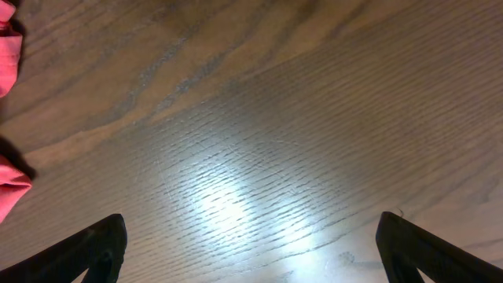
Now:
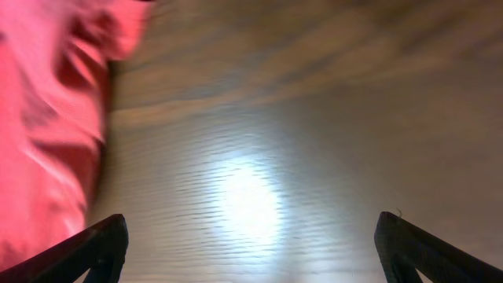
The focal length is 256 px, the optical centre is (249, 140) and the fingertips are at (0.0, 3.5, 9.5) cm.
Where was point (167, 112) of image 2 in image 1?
[75, 145]
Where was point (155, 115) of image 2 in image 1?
[64, 151]
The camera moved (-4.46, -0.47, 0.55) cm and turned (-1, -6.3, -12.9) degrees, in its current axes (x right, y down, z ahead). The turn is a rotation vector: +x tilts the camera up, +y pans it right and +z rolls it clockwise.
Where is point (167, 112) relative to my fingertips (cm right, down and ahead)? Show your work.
Same point in image 1: (75, 145)
Lens distortion: small
Without the rotation = (75, 145) rotated by (1, 6.3, 12.9) degrees = (117, 107)
Shift in x = 117 - 167 = -50 px
Pixels from centre = 117 - 249 = -132 px
Depth = (focal length · move right - pixels from centre · move ahead) / shift = (256 · (-4.46) - (-132) · 0.55) / (-50) = (-1141.76 - (-72.6)) / (-50) = -1069.16 / (-50) = 21.4 cm
Right of the camera = (x - centre x) · depth / focal length = (167 - 249) · 21.4 / 256 = -6.9 cm
Down from the camera = (y - centre y) · depth / focal length = (112 - 140) · 21.4 / 256 = -2.3 cm
From the fingertips = (right, down, depth) - fingertips = (-6.9, -2.3, 21.4) - (0.0, 3.5, 9.5) = (-6.9, -5.8, 11.9) cm
Is that point where the fingertips would close? no
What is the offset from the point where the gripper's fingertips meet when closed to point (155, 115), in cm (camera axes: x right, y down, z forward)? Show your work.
Same point in image 1: (64, 151)
Lens distortion: small
Without the rotation = (64, 151) rotated by (1, 6.3, 12.9) degrees = (106, 110)
Shift in x = 106 - 155 = -49 px
Pixels from centre = 106 - 249 = -143 px
Depth = (focal length · move right - pixels from centre · move ahead) / shift = (256 · (-4.46) - (-143) · 0.55) / (-49) = (-1141.76 - (-78.65)) / (-49) = -1063.11 / (-49) = 21.7 cm
Right of the camera = (x - centre x) · depth / focal length = (155 - 249) · 21.7 / 256 = -8.0 cm
Down from the camera = (y - centre y) · depth / focal length = (115 - 140) · 21.7 / 256 = -2.1 cm
From the fingertips = (right, down, depth) - fingertips = (-8.0, -2.1, 21.7) - (0.0, 3.5, 9.5) = (-8.0, -5.6, 12.2) cm
Is that point where the fingertips would close? no
